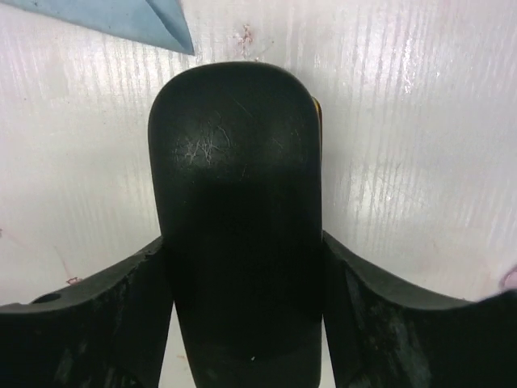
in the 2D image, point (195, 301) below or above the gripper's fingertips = below
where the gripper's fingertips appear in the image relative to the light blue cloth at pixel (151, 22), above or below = below
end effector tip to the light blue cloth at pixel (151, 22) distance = 9.7 centimetres
